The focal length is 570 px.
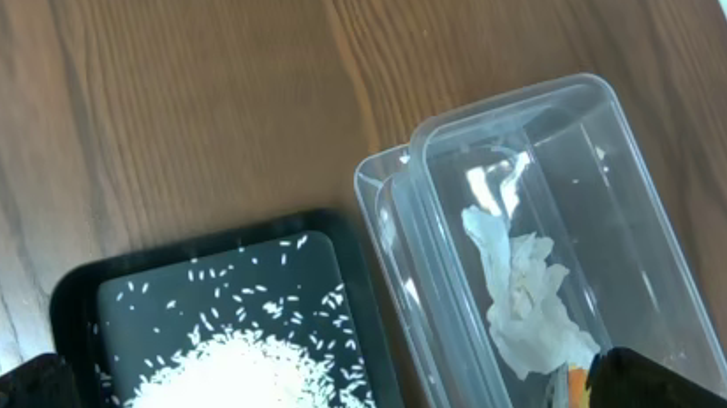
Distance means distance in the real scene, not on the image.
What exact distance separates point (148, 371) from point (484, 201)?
257 mm

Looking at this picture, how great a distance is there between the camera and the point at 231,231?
0.385 meters

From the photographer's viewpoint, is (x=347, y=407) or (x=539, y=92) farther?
(x=347, y=407)

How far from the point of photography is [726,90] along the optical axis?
509mm

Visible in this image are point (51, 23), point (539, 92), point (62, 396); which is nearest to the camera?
point (62, 396)

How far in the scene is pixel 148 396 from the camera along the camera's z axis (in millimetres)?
358

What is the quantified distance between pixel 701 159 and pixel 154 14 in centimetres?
45.4

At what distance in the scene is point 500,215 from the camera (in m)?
0.412

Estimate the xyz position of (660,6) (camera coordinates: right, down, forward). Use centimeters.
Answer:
(26.1, -17.4, 50.8)

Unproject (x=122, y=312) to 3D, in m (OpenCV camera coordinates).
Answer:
(-0.156, 0.070, 0.362)

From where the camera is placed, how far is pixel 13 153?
36.4cm

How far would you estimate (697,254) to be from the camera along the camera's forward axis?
475 millimetres

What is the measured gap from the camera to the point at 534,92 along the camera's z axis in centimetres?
34.9

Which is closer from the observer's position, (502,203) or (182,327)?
(182,327)

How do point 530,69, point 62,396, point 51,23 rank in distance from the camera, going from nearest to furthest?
point 62,396, point 51,23, point 530,69

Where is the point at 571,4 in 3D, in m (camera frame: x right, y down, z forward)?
(0.175, -0.169, 0.487)

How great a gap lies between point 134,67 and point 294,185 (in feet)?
0.462

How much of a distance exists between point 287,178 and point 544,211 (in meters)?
0.189

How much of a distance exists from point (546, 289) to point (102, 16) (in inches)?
14.36

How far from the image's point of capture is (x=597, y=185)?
1.268 ft

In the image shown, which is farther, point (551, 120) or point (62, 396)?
point (551, 120)

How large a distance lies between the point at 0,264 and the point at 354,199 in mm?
237

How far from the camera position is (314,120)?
0.416 m
